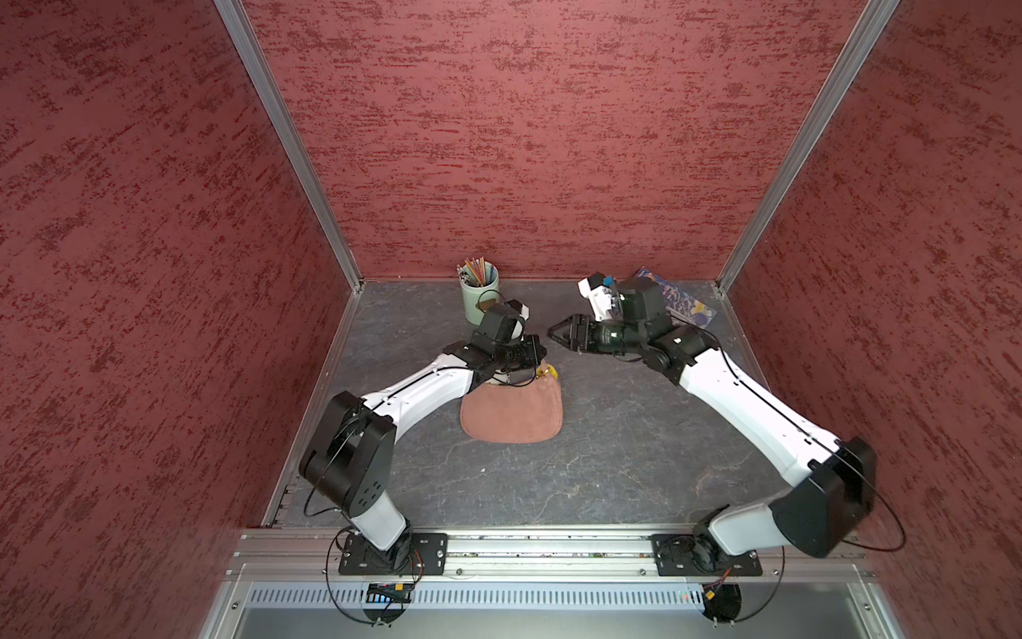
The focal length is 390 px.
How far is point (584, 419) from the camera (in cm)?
94.2
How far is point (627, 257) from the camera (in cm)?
119.9
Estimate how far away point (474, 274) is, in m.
1.077
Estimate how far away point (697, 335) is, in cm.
56.5
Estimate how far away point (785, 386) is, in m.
0.984
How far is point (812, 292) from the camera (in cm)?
90.2
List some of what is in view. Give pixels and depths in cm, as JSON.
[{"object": "aluminium front rail", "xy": [535, 555], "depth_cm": 76.7}, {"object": "coloured pencils bundle", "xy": [478, 271], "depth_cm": 106.0}]
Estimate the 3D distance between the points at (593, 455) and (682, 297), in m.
0.576
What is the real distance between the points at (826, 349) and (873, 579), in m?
0.447
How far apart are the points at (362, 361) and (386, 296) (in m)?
0.240
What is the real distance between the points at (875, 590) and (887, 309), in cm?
53.0
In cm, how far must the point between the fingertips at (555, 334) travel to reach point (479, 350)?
16.6
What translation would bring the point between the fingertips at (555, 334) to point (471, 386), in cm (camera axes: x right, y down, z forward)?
-15.1, 8.2, -12.1
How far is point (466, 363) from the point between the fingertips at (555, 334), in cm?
21.1
